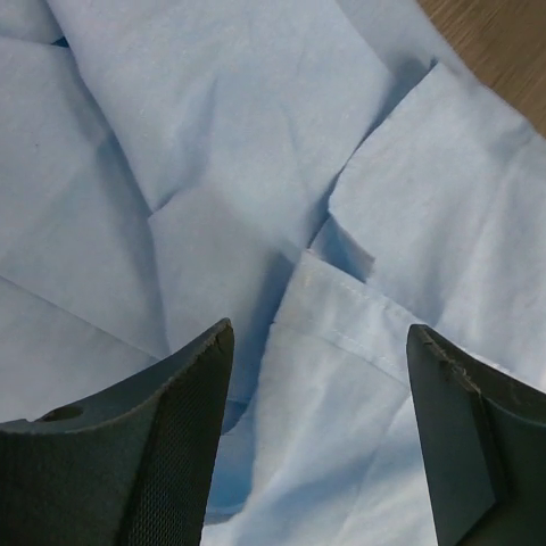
I'm aiming for the cloth at x=157, y=182: left or right from here?
=> left
